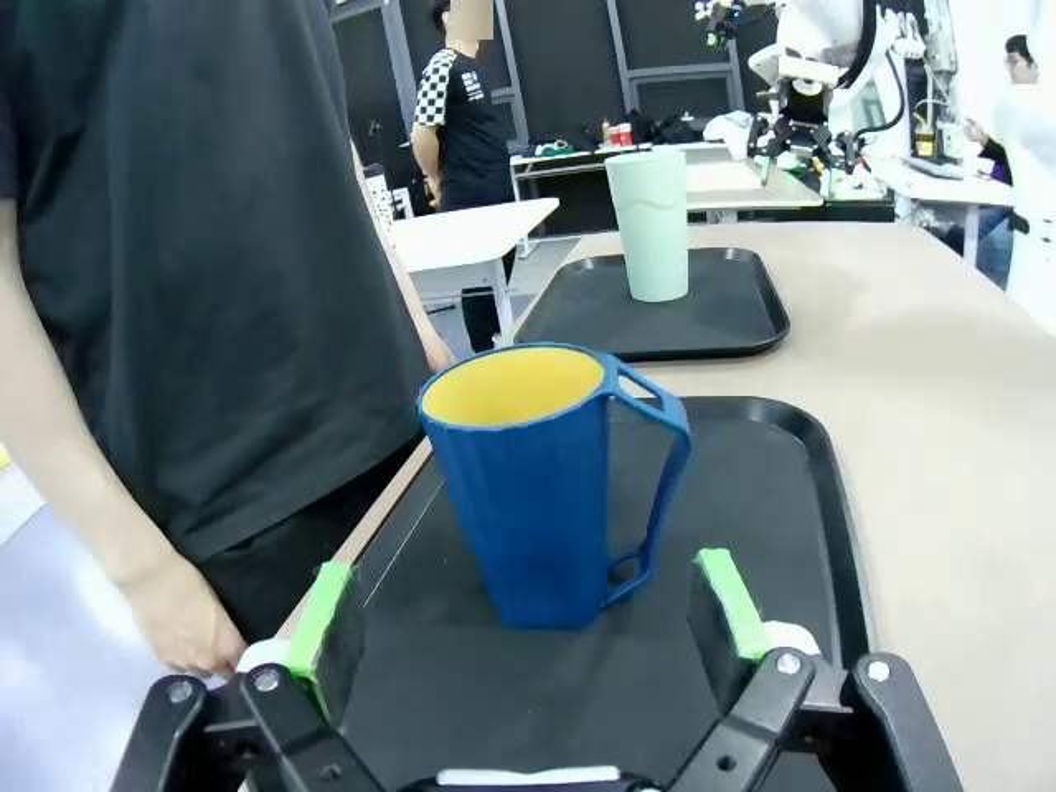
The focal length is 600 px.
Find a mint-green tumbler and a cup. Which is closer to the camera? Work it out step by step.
Mint-green tumbler: pixel (647, 180), depth ≈ 57.4 cm
Cup: pixel (518, 452), depth ≈ 21.0 cm
Comparison: 21.0 < 57.4
Closer: cup
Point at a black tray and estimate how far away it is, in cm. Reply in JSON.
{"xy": [731, 314], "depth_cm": 56.7}
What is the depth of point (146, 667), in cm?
133.6
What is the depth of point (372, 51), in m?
4.59
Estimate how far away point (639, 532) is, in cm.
31.5
